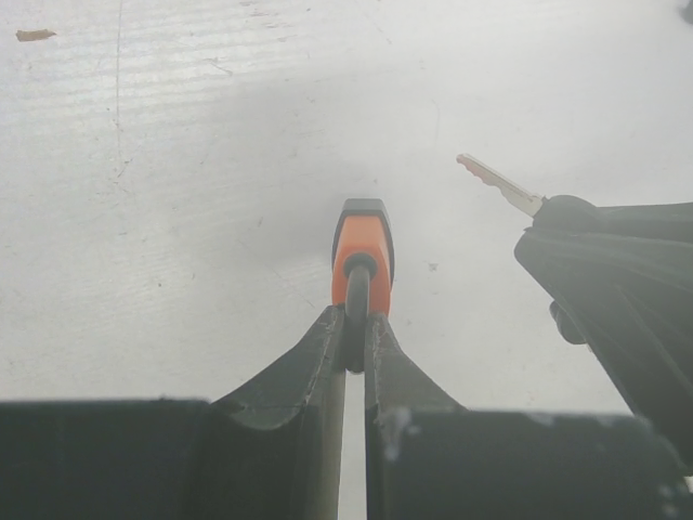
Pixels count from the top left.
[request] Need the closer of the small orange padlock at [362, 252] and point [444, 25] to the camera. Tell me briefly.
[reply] Going with the small orange padlock at [362, 252].
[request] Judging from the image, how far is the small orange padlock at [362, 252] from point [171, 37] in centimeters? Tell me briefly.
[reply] ~11.4 cm
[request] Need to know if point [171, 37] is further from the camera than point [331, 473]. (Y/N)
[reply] Y
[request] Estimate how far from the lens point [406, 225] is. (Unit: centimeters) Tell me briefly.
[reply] That's 22.2 cm.
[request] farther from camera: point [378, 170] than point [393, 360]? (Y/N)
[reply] Y
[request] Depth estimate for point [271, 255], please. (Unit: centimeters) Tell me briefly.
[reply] Somewhere near 21.6 cm.
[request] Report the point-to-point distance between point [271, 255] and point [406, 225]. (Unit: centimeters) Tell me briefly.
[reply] Roughly 6.5 cm in a straight line.
